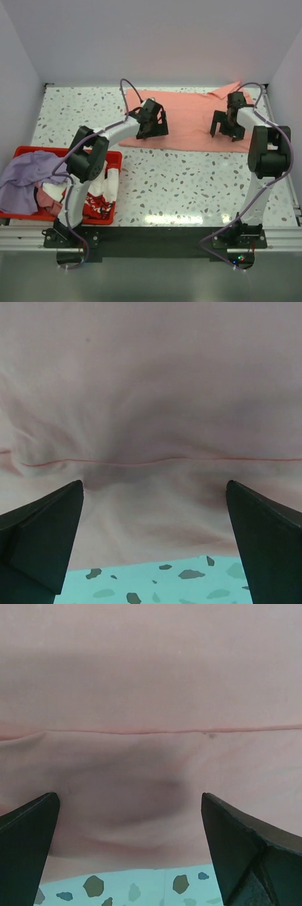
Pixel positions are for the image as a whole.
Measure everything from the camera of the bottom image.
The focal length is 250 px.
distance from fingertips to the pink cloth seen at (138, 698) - 6 cm
